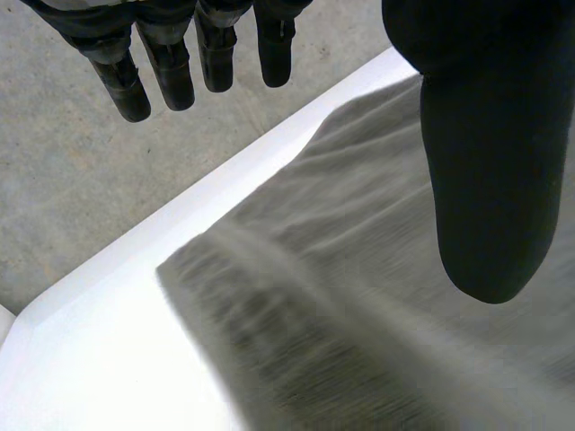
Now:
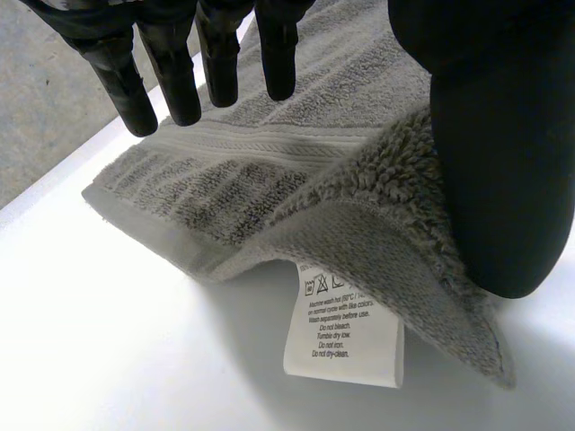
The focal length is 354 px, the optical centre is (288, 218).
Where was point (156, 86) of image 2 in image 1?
[235, 156]
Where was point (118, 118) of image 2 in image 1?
[200, 182]
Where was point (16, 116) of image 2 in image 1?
[120, 177]
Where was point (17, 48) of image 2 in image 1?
[131, 124]
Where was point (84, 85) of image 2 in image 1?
[176, 154]
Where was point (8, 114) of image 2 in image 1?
[115, 176]
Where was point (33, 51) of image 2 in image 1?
[142, 127]
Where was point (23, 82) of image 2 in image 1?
[131, 150]
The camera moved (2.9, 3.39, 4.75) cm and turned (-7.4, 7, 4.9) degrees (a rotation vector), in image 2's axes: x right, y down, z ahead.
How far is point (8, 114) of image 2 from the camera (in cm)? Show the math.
Match in image 1: (115, 176)
Lens distortion: small
With the camera's turn undone = (115, 176) rotated by (7.4, -7, -4.9) degrees = (48, 142)
Disparity in x = 48 − 8 = 40 px
Pixels from centre = 48 − 288 = -240 px
Depth = (focal length × move right − pixels from centre × move ahead) ÷ disparity = (354 × 2.9 − (-240) × 4.75) ÷ 40 = (1026.6 − (-1140)) ÷ 40 = 2166.6 ÷ 40 = 54.2 cm
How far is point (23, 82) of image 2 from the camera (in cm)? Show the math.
Match in image 1: (131, 150)
Lens distortion: small
With the camera's turn undone = (131, 150) rotated by (7.4, -7, -4.9) degrees = (62, 112)
Disparity in x = 62 − 23 = 39 px
Pixels from centre = 62 − 288 = -226 px
Depth = (focal length × move right − pixels from centre × move ahead) ÷ disparity = (354 × 2.9 − (-226) × 4.75) ÷ 39 = (1026.6 − (-1073.5)) ÷ 39 = 2100.1 ÷ 39 = 53.8 cm
